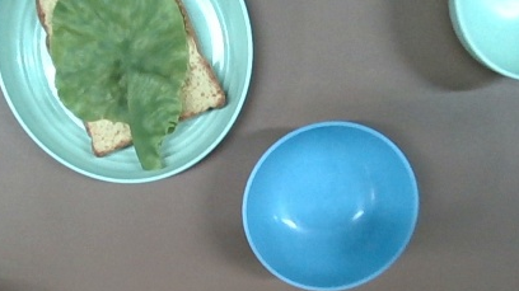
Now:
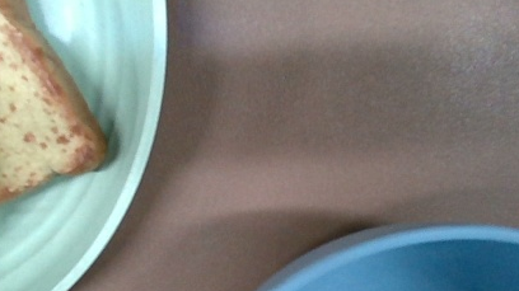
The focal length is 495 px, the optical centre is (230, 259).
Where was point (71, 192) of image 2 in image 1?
[210, 116]
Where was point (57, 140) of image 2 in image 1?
[212, 95]
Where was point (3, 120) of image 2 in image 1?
[194, 88]
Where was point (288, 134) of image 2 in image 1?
[293, 96]
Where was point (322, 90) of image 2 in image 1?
[306, 79]
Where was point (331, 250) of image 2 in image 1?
[305, 133]
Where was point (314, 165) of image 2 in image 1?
[303, 109]
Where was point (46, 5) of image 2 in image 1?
[207, 47]
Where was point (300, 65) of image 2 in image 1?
[298, 69]
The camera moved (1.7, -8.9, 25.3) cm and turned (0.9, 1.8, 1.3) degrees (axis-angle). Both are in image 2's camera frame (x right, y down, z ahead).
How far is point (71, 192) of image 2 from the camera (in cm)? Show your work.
Same point in image 1: (210, 116)
Lens distortion: small
Corrected for the turn = (210, 116) rotated by (-0.9, -1.8, -1.3) degrees = (191, 125)
Parallax in x = 191 - 71 = 120 px
Pixels from centre = 191 - 230 = -39 px
Depth = (focal length * move right - pixels from centre * move ahead) / parallax = (495 * 1.7 - (-39) * 25.3) / 120 = (841.5 - (-986.7)) / 120 = 1828.2 / 120 = 15.2 cm
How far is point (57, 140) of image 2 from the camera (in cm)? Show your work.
Same point in image 1: (212, 95)
Lens distortion: small
Corrected for the turn = (212, 95) rotated by (-0.9, -1.8, -1.3) degrees = (193, 104)
Parallax in x = 193 - 57 = 136 px
Pixels from centre = 193 - 230 = -37 px
Depth = (focal length * move right - pixels from centre * move ahead) / parallax = (495 * 1.7 - (-37) * 25.3) / 136 = (841.5 - (-936.1)) / 136 = 1777.6 / 136 = 13.1 cm
